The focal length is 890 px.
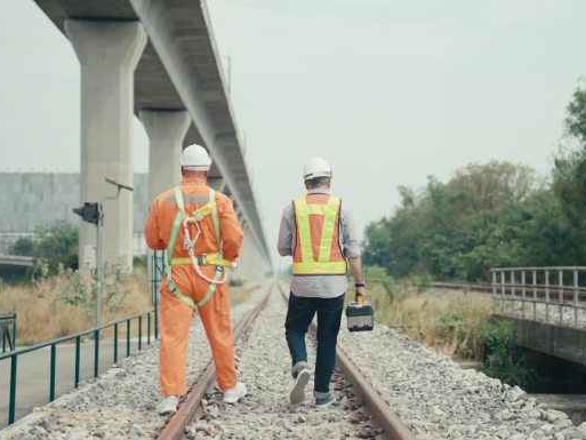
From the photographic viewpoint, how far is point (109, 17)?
2417 cm

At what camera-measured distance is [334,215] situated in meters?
7.82

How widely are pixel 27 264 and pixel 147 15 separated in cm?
5247

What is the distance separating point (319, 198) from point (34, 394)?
14.5 feet

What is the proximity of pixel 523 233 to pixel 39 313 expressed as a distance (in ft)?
101

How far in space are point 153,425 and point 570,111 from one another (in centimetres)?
4340

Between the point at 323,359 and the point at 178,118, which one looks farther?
the point at 178,118

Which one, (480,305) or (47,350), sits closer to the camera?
(47,350)

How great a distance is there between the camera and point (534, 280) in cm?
1811

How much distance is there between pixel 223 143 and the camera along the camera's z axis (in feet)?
163

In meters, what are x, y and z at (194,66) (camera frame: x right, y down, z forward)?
(-3.56, -5.55, 32.39)

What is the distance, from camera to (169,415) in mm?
7658

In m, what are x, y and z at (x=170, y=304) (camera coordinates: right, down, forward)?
(-1.05, 0.73, 7.68)

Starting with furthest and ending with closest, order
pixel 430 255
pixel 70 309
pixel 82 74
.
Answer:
pixel 430 255
pixel 82 74
pixel 70 309

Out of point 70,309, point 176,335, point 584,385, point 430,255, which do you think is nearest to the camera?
point 176,335

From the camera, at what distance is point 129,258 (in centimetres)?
2627

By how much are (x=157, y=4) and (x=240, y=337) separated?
12344 mm

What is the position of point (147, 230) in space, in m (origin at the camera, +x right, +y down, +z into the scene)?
(-1.25, 0.09, 7.73)

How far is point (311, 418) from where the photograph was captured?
7620mm

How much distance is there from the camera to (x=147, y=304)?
79.3 feet

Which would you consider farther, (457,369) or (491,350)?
(491,350)

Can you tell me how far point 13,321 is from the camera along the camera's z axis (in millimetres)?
14972

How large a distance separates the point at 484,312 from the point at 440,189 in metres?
59.9
